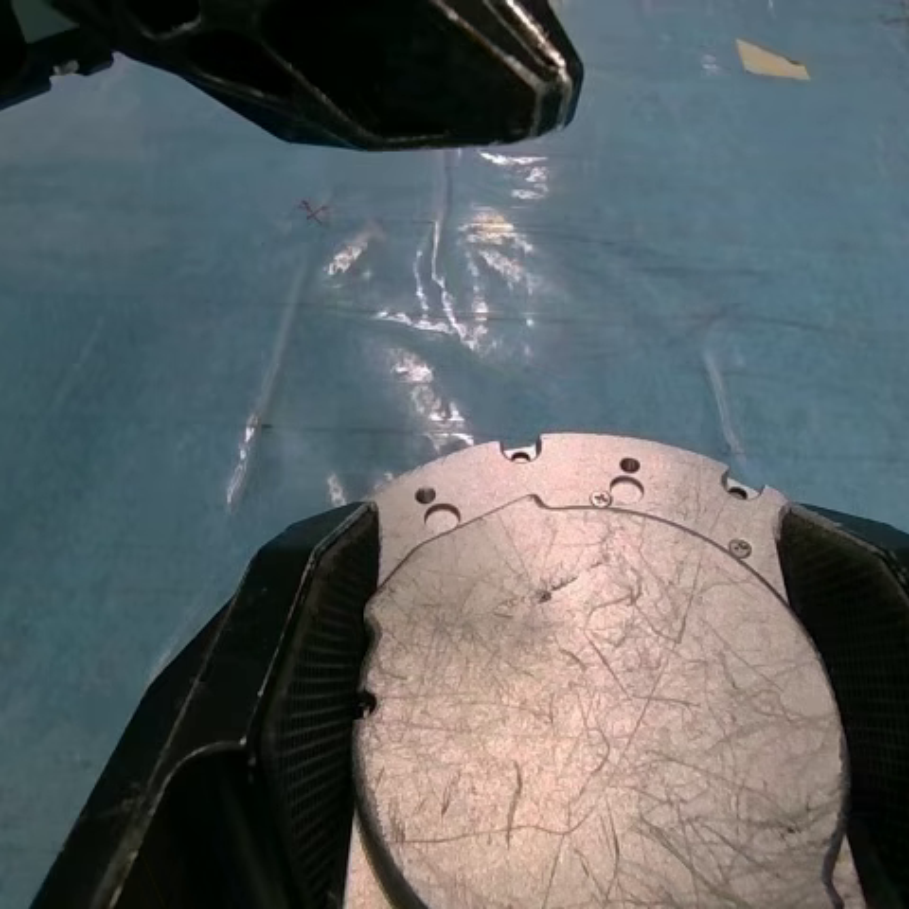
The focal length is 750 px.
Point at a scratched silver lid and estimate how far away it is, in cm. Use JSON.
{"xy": [603, 728], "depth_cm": 7.9}
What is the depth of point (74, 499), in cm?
14.7
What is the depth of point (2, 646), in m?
0.129
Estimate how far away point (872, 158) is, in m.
0.236
